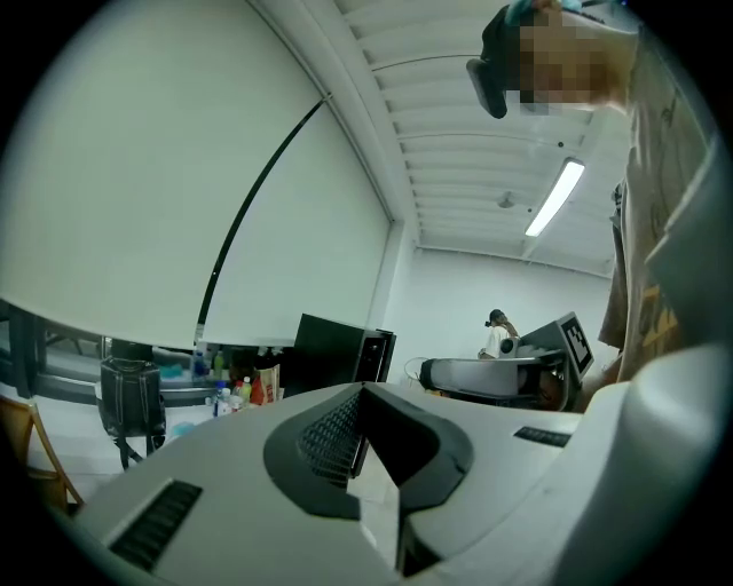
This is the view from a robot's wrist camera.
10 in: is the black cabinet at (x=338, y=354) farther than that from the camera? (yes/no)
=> Yes.
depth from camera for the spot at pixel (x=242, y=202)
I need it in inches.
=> 25.8 in.
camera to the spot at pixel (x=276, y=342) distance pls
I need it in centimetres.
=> 97.6 cm.
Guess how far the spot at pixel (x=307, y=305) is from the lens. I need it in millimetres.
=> 1185 mm.
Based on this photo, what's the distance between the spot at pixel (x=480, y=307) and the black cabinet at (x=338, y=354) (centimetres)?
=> 272.4 cm.
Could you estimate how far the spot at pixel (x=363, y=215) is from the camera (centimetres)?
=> 168.0 cm.
